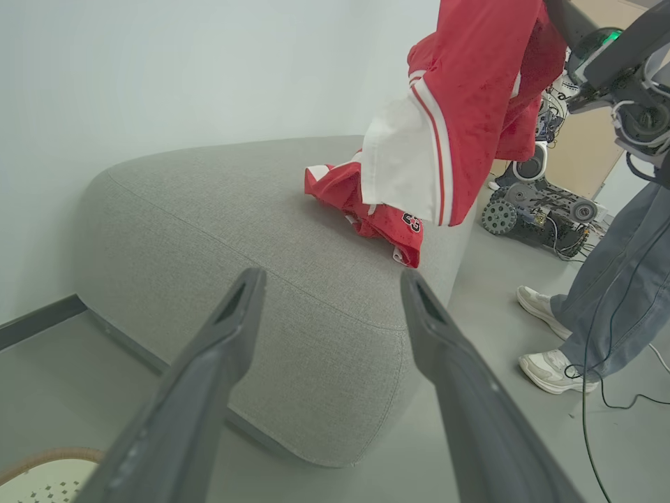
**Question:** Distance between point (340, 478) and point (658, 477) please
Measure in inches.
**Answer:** 31.2 inches

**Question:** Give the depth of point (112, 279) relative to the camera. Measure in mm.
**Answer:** 493 millimeters

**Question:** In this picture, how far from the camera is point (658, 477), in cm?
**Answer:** 73.6 centimeters

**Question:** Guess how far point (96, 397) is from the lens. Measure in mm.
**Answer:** 527 millimeters

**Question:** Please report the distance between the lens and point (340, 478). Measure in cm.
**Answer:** 55.6 centimeters

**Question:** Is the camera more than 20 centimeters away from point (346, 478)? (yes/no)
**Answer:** yes

